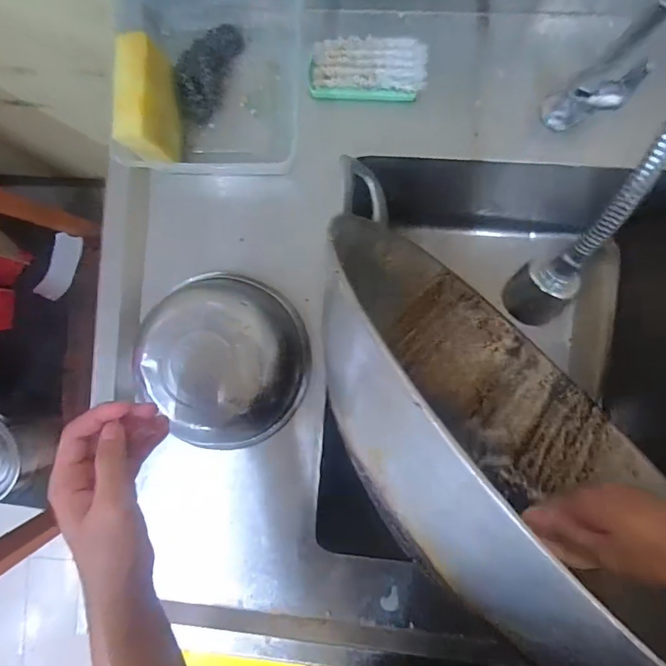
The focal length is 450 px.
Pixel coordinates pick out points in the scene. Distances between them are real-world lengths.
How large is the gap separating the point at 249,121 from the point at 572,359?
641mm

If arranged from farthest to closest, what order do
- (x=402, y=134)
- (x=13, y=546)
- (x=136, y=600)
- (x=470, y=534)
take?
(x=13, y=546) → (x=402, y=134) → (x=136, y=600) → (x=470, y=534)

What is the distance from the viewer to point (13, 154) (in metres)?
1.250

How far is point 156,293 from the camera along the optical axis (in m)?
0.532

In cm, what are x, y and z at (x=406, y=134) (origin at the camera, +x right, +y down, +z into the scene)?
(8.3, -22.4, 51.1)

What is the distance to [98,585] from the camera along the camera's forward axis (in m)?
0.322

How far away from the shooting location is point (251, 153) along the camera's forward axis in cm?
52.3

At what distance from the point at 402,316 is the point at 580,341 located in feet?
1.213

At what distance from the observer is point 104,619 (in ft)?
1.056

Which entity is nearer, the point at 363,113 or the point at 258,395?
the point at 258,395

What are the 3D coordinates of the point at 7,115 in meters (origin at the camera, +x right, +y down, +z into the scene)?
(-0.829, -0.554, 1.151)

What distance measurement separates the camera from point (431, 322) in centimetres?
65.2

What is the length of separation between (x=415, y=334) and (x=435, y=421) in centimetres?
41.0

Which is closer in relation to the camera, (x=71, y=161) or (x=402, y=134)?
(x=402, y=134)

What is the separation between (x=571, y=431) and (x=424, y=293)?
28.8 centimetres

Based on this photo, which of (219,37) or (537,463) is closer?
(219,37)

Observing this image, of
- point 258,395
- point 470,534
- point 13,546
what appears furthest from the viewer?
point 13,546

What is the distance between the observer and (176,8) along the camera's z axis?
1.595ft

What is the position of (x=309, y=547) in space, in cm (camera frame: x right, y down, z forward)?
(-2.7, 24.6, 51.9)

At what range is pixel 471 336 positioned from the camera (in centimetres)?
68.6

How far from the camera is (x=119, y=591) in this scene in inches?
12.97

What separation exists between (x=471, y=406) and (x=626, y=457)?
209mm

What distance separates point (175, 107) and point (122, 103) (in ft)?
0.235
